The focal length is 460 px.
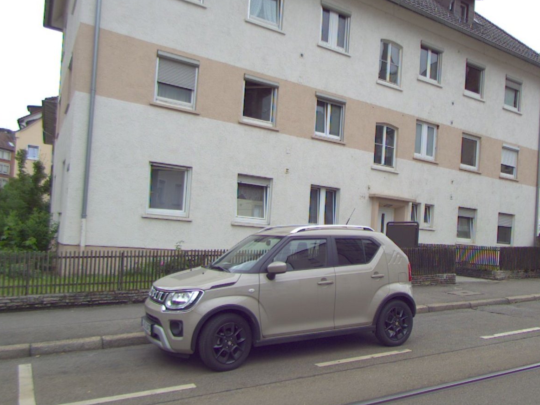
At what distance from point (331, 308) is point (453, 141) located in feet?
47.6

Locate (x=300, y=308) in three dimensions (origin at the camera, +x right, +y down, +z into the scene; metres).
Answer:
(0.37, 1.21, 5.38)

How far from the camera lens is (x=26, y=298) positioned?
757 centimetres

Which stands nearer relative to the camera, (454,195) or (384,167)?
(384,167)

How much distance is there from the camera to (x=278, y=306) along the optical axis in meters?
5.23

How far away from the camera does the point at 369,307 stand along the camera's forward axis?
5860 millimetres

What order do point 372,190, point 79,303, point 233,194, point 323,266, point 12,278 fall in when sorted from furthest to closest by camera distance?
point 372,190 > point 233,194 > point 12,278 > point 79,303 > point 323,266

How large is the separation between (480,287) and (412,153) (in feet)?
23.4

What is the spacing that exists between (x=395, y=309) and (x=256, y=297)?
7.01 feet

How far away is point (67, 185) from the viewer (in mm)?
11568

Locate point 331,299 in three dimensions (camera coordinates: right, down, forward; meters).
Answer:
(0.77, 1.15, 5.59)

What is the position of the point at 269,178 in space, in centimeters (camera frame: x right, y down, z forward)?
(1, -71, 1420)

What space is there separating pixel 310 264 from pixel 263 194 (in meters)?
7.81

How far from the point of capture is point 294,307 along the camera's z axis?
5329 millimetres

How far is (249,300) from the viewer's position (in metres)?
5.13

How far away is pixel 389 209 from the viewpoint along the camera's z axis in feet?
54.8

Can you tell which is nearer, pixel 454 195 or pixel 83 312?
pixel 83 312

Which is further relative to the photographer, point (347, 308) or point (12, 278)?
point (12, 278)

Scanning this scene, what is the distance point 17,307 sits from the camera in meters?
7.49

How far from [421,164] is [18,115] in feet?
175

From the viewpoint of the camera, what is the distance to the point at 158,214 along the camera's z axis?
1254 centimetres

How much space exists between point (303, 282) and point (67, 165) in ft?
27.4

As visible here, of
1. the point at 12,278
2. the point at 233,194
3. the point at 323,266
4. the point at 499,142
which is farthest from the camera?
the point at 499,142
